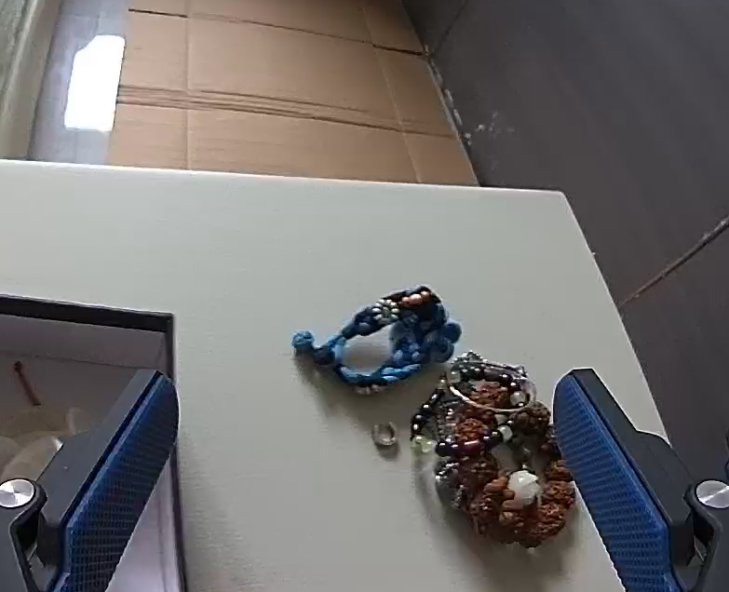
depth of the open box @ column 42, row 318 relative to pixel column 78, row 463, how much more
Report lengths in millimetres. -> 109 mm behind.
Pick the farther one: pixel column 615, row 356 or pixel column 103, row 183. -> Farther: pixel column 615, row 356
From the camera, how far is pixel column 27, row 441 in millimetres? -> Close to 203 mm.
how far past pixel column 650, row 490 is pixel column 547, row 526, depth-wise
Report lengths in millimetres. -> 186 mm.
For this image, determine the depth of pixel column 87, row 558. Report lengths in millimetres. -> Around 73 mm.
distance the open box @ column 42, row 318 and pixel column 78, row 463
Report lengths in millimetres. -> The distance is about 133 mm.
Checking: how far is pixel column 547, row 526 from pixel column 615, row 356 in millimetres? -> approx 148 mm
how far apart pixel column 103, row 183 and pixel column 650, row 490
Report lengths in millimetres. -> Looks like 291 mm.
